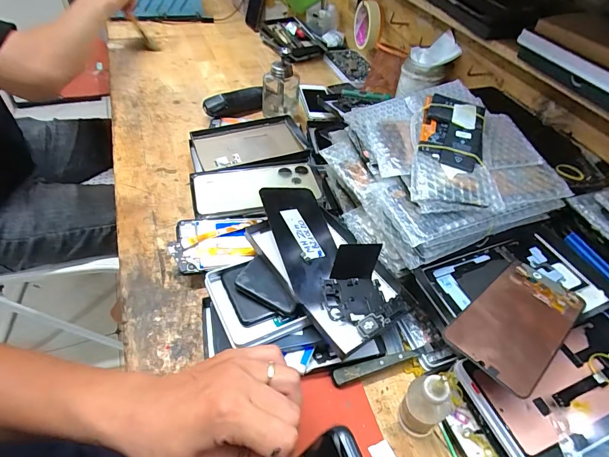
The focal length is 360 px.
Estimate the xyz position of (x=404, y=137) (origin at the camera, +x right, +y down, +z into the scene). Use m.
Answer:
(0.109, -0.099, 0.395)

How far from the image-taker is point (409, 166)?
37.2 cm

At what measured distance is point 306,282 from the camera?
1.234 feet

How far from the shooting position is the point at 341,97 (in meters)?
0.685

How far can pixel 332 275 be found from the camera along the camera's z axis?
1.268 feet

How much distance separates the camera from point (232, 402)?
237 mm

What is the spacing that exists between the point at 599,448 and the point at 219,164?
53.6cm

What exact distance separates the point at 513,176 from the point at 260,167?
0.324 m

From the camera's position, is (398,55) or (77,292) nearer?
(398,55)

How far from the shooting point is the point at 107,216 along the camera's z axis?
2.402ft

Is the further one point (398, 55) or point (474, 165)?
point (398, 55)

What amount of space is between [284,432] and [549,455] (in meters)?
0.221

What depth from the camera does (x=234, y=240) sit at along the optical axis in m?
0.445

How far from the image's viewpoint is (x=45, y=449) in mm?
401

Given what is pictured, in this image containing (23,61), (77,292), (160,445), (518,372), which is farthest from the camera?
(77,292)

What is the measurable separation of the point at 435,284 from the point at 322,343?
12.9 cm

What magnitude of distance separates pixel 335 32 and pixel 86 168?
0.714 meters

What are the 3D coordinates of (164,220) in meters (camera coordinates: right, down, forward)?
(-0.190, -0.011, 0.496)

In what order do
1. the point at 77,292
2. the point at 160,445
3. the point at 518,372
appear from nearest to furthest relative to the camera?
the point at 160,445, the point at 518,372, the point at 77,292

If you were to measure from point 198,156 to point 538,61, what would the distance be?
1.572ft

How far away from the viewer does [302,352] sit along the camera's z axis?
36.6 cm

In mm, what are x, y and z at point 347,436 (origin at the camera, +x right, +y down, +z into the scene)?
(23, 111, 194)

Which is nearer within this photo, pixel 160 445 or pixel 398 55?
pixel 160 445
